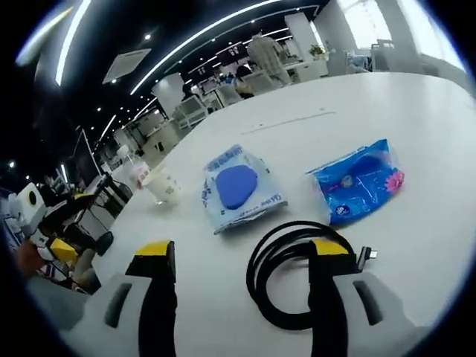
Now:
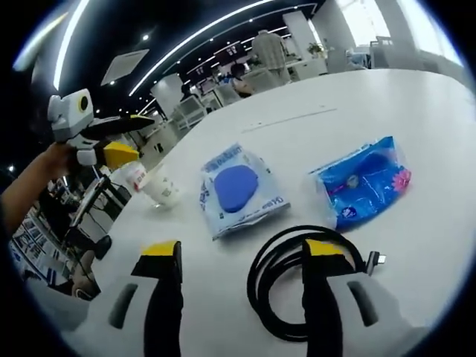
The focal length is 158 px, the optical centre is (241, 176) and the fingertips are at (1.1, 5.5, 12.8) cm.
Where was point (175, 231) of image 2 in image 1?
[177, 227]
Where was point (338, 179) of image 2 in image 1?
[333, 179]
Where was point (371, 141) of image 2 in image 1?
[367, 143]
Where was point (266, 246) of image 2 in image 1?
[264, 240]
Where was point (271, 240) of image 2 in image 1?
[269, 234]
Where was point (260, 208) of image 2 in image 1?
[259, 205]
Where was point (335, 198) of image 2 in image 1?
[330, 196]
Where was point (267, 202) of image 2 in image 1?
[266, 200]
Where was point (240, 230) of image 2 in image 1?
[240, 226]
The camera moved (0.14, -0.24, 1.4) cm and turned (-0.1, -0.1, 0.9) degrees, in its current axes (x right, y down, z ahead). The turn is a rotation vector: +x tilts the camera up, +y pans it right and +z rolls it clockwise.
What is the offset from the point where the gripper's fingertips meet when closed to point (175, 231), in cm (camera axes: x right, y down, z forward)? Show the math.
Match in image 1: (177, 227)
Lens distortion: too large to triangulate
Depth: about 25.6 cm
Right of the camera: about -12.0 cm
Down from the camera: about 10.1 cm
From the fingertips = (right, down, depth) - fingertips = (-12.0, 10.1, 25.6) - (1.1, 5.5, 12.8) = (-13.1, 4.6, 12.8) cm
Between the fingers? no
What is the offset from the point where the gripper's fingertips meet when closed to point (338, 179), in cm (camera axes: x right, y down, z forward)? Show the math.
Match in image 1: (333, 179)
Lens distortion: too large to triangulate
Depth: about 14.5 cm
Right of the camera: about 10.4 cm
Down from the camera: about 0.4 cm
From the fingertips = (right, down, depth) - fingertips = (10.4, 0.4, 14.5) - (1.1, 5.5, 12.8) = (9.3, -5.1, 1.7) cm
Between the fingers? no
